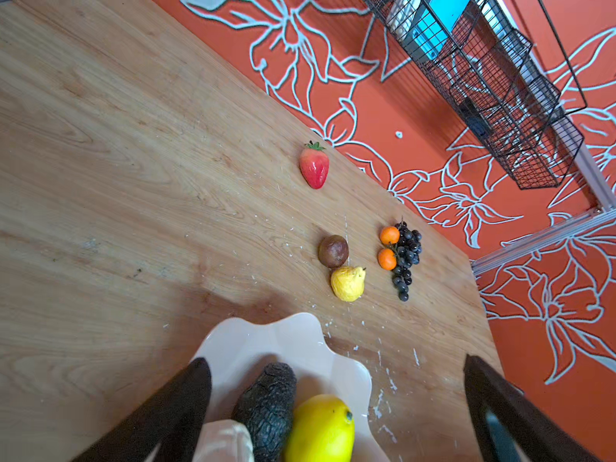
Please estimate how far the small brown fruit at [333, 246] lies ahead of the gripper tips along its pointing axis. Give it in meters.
0.299 m
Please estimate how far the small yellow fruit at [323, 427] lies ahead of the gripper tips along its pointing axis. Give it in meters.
0.070 m
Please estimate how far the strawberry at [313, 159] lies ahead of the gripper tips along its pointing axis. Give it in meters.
0.438 m
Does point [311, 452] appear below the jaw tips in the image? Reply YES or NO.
YES
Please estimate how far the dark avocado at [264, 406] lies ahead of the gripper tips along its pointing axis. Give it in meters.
0.077 m
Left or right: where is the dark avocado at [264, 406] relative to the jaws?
left
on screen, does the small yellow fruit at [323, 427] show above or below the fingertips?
below
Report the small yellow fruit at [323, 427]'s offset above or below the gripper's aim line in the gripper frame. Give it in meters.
down by 0.172 m
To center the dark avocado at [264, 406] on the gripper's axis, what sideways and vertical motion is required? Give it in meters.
left by 0.062 m, down by 0.154 m
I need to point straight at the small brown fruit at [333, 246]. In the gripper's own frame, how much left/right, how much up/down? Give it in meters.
right by 0.001 m, down by 0.133 m
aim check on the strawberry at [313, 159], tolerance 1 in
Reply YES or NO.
NO
